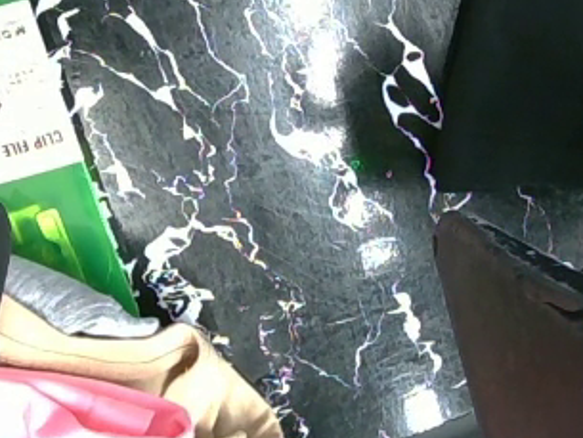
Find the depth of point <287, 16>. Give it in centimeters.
32.4 cm, roughly.
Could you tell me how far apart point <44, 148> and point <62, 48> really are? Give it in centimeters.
approx 4.3 cm
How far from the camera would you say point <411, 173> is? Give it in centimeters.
36.5 cm or so.
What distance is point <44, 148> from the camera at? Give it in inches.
Depth: 12.0 in.
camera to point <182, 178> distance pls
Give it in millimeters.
Depth: 339 mm.
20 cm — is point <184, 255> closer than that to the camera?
no
